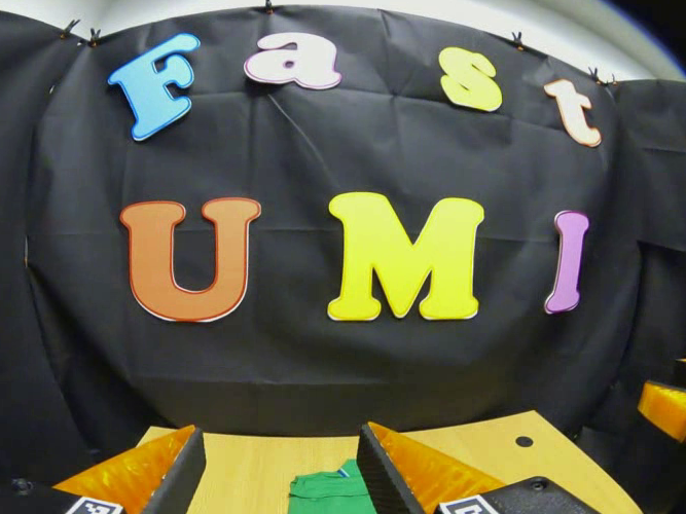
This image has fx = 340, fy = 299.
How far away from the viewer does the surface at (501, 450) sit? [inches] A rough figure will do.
The depth is 24 in.
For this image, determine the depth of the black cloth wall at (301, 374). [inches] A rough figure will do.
It's 26 in away.
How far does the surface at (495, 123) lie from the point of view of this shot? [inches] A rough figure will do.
It's 28 in away.
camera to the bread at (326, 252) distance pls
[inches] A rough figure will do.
I can't spot any bread.
